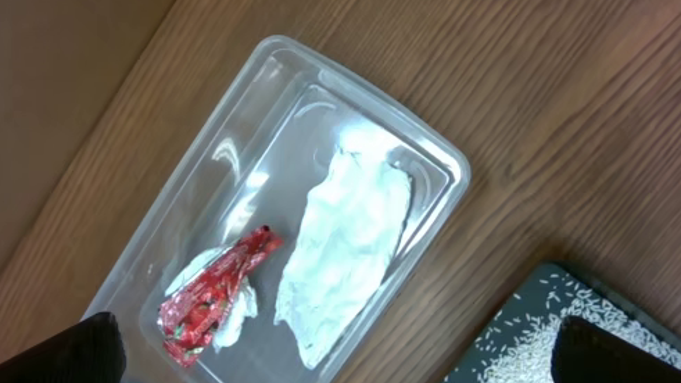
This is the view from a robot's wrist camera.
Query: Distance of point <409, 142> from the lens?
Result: 40.2 cm
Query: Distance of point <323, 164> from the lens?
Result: 42.5 cm
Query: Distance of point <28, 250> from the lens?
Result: 51.7 cm
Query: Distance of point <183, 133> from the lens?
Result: 46.7 cm
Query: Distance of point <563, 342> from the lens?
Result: 9.4 cm
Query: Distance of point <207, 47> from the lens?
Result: 46.1 cm
